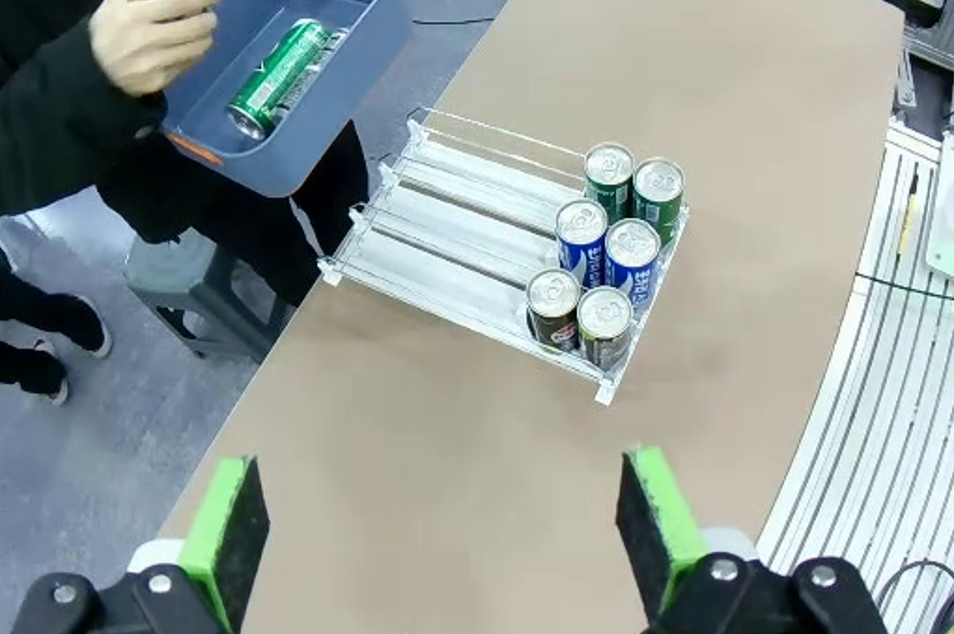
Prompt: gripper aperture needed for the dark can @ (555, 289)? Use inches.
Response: 1.7 inches

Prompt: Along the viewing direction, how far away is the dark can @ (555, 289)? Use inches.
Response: 24.9 inches

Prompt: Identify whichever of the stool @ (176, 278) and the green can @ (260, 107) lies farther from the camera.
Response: The stool

